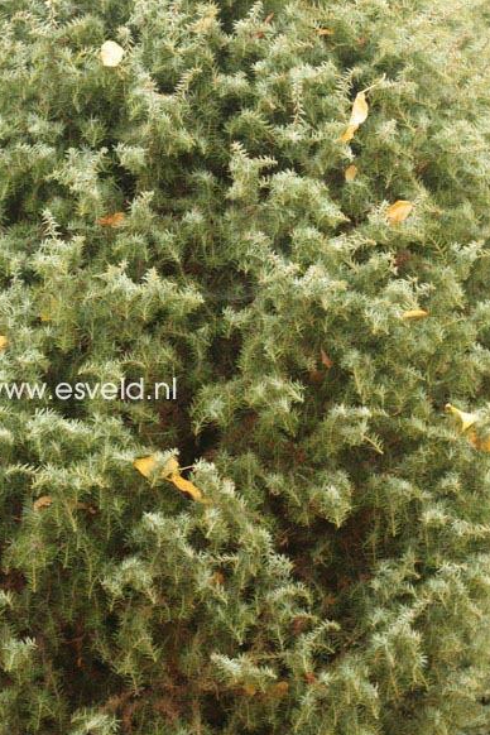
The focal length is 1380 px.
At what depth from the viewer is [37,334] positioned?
2.60 m

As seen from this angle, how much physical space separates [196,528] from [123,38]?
0.98 m

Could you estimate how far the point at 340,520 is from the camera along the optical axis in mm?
2665

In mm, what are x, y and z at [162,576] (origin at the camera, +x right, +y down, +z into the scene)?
(-157, 393, 2632)

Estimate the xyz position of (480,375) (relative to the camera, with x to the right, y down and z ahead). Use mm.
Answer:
(500, 16, 2948)

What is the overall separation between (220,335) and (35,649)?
72cm

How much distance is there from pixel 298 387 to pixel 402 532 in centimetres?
41

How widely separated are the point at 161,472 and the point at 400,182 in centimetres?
77

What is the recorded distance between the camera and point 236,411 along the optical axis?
267 centimetres

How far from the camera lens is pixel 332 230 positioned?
2684 millimetres

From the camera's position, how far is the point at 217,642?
2710 mm

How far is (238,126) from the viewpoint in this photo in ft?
8.78

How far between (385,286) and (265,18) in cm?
60

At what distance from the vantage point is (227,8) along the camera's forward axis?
280 cm

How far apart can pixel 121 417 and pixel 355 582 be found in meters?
0.61

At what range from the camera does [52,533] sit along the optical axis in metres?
2.62

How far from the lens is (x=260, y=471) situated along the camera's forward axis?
8.71 feet

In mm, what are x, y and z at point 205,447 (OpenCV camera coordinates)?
(-78, 157, 2722)
